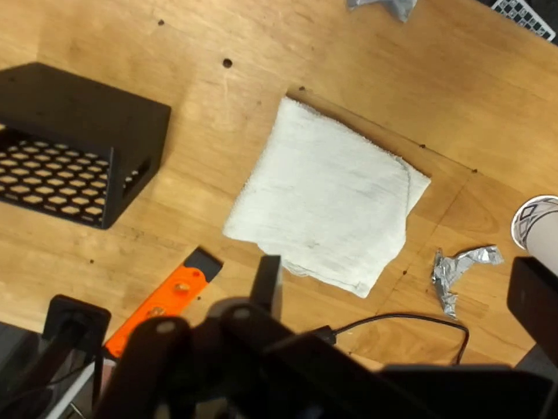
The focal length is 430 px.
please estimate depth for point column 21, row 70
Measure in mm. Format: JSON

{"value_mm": 413}

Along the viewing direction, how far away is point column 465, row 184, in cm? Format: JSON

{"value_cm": 46.8}

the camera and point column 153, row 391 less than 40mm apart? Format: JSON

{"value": false}

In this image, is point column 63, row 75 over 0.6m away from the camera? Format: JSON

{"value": false}

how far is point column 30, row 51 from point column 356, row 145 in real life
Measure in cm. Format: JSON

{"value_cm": 33.2}

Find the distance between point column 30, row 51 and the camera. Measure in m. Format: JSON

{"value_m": 0.440}

